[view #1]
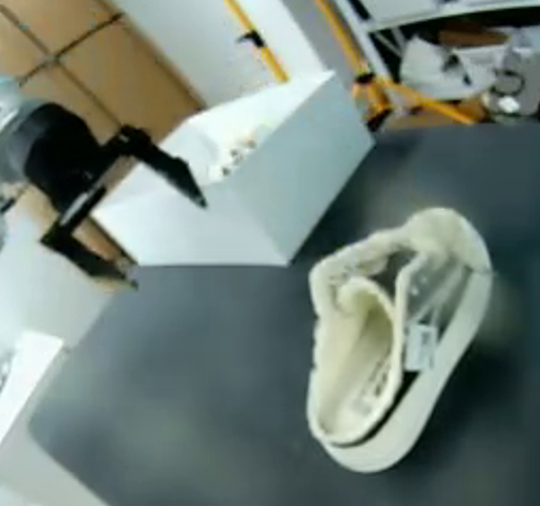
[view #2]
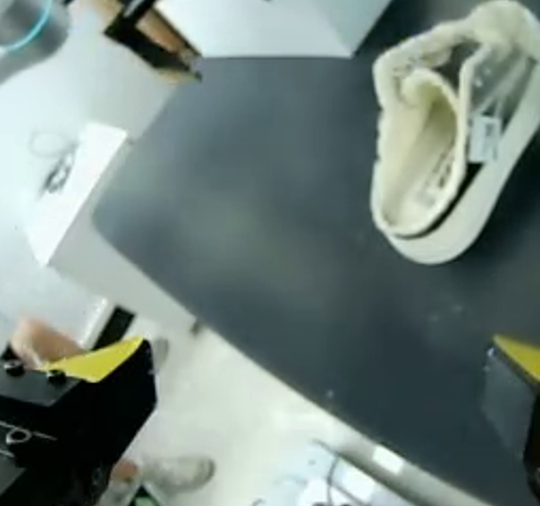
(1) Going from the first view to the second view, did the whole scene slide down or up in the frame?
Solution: up
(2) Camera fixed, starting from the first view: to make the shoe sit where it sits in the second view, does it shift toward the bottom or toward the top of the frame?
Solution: toward the top
